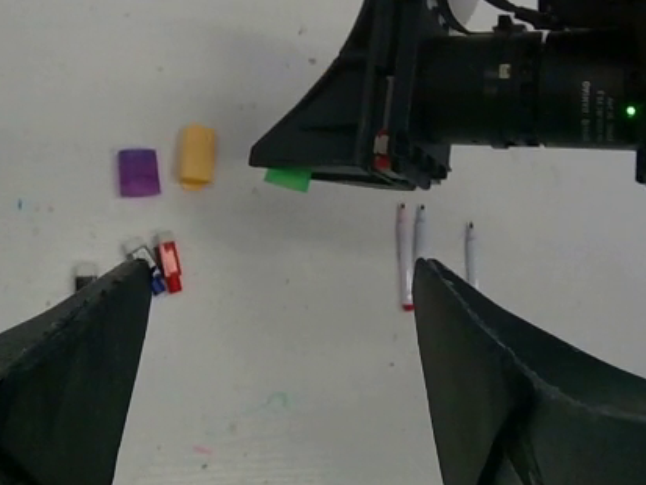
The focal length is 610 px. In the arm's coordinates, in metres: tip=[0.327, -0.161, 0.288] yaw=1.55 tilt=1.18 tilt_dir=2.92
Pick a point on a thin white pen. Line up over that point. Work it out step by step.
Thin white pen: at (404, 251)
Going straight down, the gripper lands at: (110, 321)
Offset right in the picture ≈ 0.227 m
Offset up in the picture ≈ 0.061 m
Picture right, in the arm's axes = (cos(yaw), sin(yaw)) = (cos(1.55), sin(1.55)) = (0.021, 1.000)
Picture up, in the arm's axes = (-sin(yaw), cos(yaw)) = (-1.000, 0.021)
Move = offset right × picture right + offset up × picture up = 0.227 × (0.021, 1.000) + 0.061 × (-1.000, 0.021) = (-0.056, 0.228) m
New position = tip + move = (0.327, -0.161) + (-0.056, 0.228) = (0.271, 0.067) m
Distance to move = √((-0.056)² + 0.228²) = 0.235 m
Lined up before the move (within 0.02 m)? 0.235 ≥ 0.02, so no
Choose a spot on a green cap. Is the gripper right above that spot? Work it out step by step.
Green cap: at (296, 180)
Going straight down, the gripper lands at: (110, 321)
Offset right in the picture ≈ 0.078 m
Offset up in the picture ≈ 0.074 m
Picture right, in the arm's axes = (cos(yaw), sin(yaw)) = (cos(1.55), sin(1.55)) = (0.021, 1.000)
Picture up, in the arm's axes = (-sin(yaw), cos(yaw)) = (-1.000, 0.021)
Move = offset right × picture right + offset up × picture up = 0.078 × (0.021, 1.000) + 0.074 × (-1.000, 0.021) = (-0.072, 0.080) m
New position = tip + move = (0.327, -0.161) + (-0.072, 0.080) = (0.255, -0.081) m
Distance to move = √((-0.072)² + 0.080²) = 0.108 m
Lined up (within 0.02 m)? 0.108 ≥ 0.02, so no
